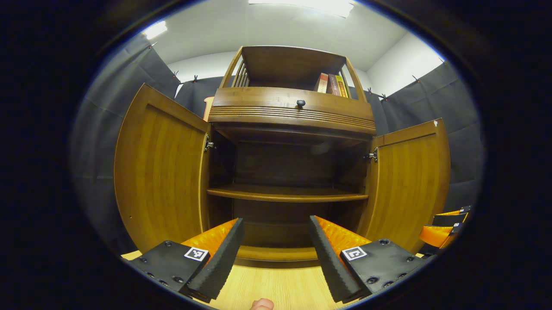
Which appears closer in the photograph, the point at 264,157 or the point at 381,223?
the point at 381,223

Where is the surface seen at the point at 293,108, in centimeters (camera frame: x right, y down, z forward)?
(5.7, -17.3, 40.5)

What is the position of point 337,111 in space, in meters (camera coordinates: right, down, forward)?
(0.206, -0.174, 0.407)

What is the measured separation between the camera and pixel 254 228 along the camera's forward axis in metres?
0.705

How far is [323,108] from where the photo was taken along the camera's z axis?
408 millimetres

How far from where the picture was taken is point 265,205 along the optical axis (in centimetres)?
72.4

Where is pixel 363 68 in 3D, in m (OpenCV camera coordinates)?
(1.617, -1.842, 1.624)

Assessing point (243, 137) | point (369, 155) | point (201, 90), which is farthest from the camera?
point (201, 90)

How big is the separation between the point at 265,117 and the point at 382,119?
49.16 inches

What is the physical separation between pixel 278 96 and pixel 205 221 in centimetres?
52.3

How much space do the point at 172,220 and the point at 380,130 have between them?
58.06 inches

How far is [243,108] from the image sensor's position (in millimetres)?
400

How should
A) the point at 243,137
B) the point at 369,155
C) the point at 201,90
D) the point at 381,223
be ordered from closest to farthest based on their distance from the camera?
the point at 381,223
the point at 369,155
the point at 243,137
the point at 201,90

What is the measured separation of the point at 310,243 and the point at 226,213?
0.520m

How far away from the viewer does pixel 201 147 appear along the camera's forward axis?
35.7 centimetres

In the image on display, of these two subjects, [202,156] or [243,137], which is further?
[243,137]

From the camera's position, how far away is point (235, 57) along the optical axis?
1.620ft

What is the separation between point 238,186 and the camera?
551 millimetres

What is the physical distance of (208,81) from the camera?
103.5 cm

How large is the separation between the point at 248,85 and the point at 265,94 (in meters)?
0.531

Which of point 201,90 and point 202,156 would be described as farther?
point 201,90

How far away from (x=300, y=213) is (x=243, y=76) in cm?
97.5

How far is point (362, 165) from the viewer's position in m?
0.463
